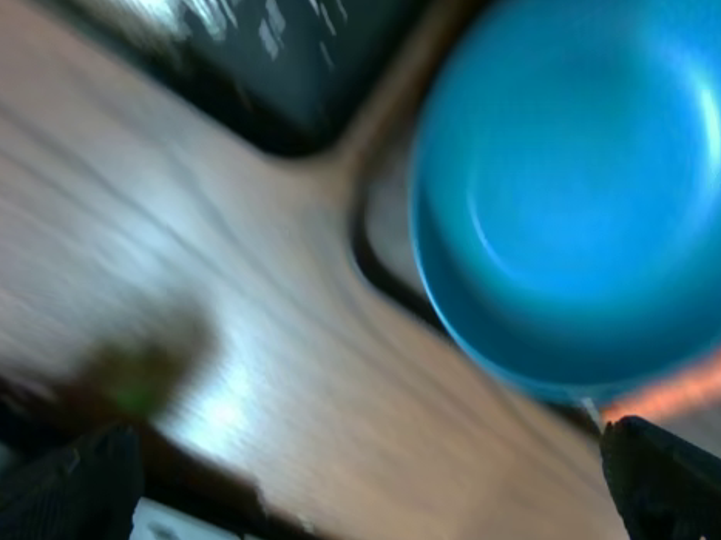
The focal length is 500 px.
Estimate the distance from the camera to the point at 686,125.
Answer: It's 260 mm away.
Work out how far the point at 145,227 is from the camera's viewpoint.
Answer: The depth is 248 mm.
Say how far the point at 686,125 is from the point at 28,451.
Answer: I'd say 374 mm.
